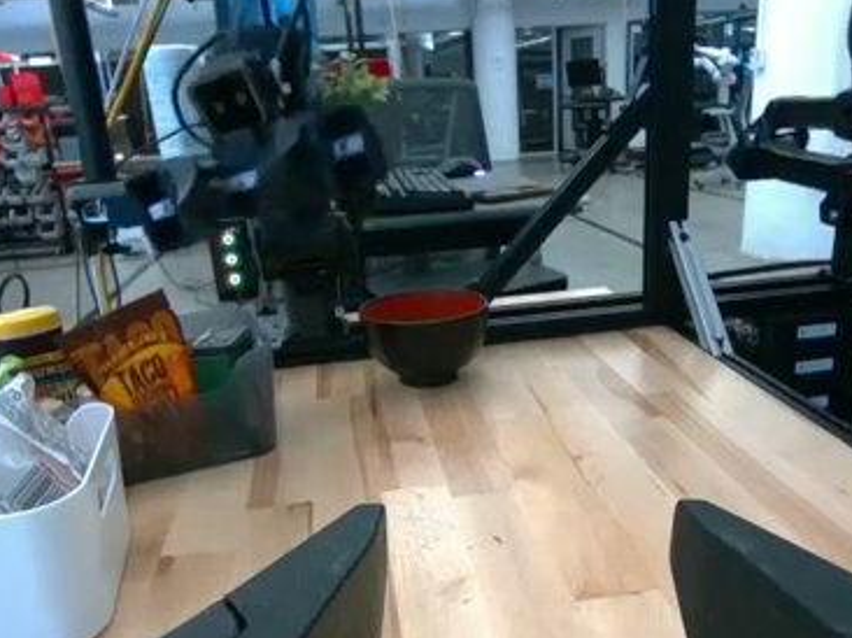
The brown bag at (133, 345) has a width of 2.7 in.
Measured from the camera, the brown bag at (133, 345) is 19.9 in away.
